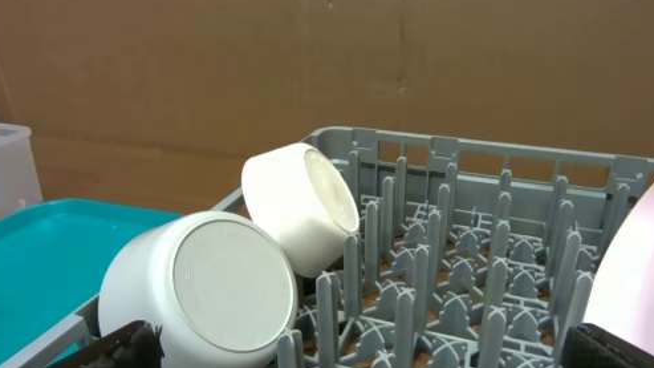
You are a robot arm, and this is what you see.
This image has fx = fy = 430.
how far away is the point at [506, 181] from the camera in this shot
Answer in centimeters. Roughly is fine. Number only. 46
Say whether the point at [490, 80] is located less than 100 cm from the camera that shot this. Yes
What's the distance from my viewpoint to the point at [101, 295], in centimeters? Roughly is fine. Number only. 25
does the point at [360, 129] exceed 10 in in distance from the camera Yes
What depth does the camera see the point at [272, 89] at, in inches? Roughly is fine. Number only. 26
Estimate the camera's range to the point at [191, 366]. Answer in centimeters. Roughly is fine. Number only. 23
